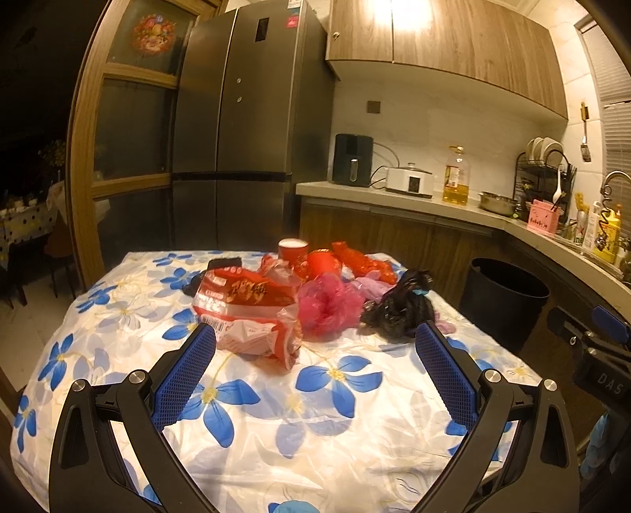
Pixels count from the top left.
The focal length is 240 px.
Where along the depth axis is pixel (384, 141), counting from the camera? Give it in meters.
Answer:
That's 1.380 m.
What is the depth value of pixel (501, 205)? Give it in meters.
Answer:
Close to 1.062 m.
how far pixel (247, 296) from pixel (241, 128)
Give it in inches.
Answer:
36.4 in
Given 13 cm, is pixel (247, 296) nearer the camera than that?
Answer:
no
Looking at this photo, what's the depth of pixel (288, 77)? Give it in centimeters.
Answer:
About 79.9 cm.
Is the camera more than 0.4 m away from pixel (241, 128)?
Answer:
yes
